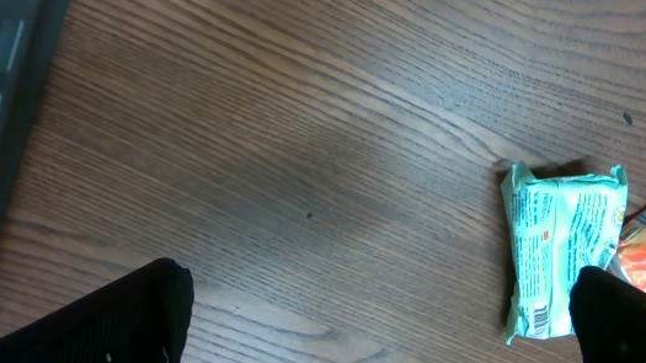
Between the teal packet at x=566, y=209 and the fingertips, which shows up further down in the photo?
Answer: the fingertips
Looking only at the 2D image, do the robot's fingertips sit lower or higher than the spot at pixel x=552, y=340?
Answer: higher
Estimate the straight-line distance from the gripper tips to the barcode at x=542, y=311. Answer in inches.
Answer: 7.9
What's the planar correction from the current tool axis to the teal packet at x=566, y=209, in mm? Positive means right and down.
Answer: [+113, +68]
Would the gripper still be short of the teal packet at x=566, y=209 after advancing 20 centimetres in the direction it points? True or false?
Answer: false
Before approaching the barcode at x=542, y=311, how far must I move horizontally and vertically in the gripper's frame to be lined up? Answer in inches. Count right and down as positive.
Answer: [+4.1, +5.3]
